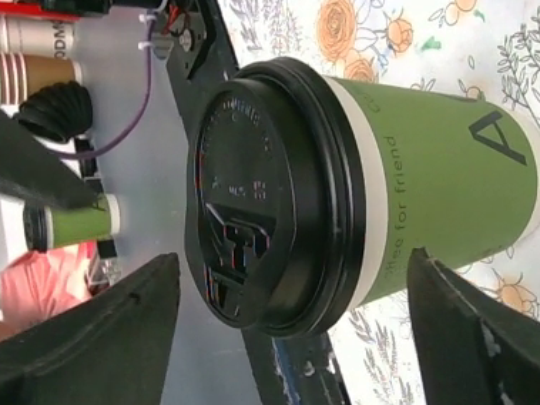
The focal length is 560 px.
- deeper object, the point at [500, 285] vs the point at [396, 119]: The point at [500, 285].
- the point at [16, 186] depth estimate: 14.5 centimetres.
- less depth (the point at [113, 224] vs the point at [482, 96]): The point at [482, 96].
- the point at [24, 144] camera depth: 16.3 centimetres.
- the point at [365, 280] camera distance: 15.7 centimetres.
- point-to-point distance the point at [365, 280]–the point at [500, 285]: 11.2 centimetres.
